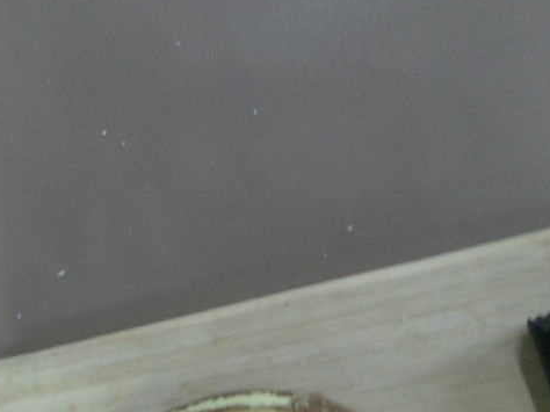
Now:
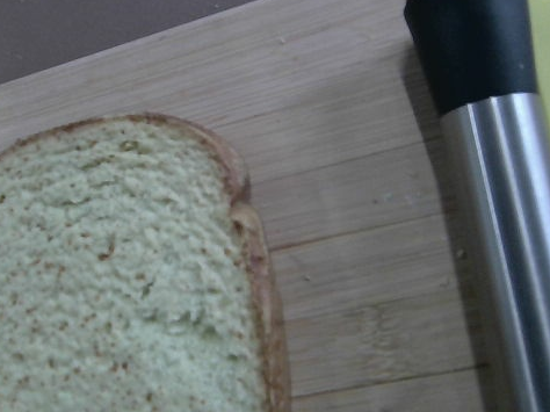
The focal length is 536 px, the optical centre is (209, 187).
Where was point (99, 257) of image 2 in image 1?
out of view
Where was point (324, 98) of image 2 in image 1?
[446, 377]
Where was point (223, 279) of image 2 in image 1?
out of view
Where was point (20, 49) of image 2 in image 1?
[133, 280]
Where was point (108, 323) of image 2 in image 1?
out of view
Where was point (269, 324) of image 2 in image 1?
out of view
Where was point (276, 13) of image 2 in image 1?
[397, 289]
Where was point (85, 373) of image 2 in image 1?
out of view
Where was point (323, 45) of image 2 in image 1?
[443, 326]
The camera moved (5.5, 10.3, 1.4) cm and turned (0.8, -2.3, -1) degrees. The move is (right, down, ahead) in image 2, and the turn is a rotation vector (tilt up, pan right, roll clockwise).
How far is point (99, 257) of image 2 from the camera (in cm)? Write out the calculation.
Match in image 1: out of view, so can't triangulate
Depth by eye ≈ 16.8 cm
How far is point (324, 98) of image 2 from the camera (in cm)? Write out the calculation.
Match in image 1: (446, 377)
Lens distortion: small
With the camera's turn undone = (446, 377) rotated by (-0.8, 2.3, 1) degrees = (470, 394)
Parallax in y = 394 − 98 = 296 px
Pixels from centre = 394 − 187 = 207 px
Depth = (focal length × move down − pixels from centre × move ahead) / parallax = (536 × 10.3 − 207 × 1.4) / 296 = (5520.8 − 289.8) / 296 = 5231 / 296 = 17.7 cm
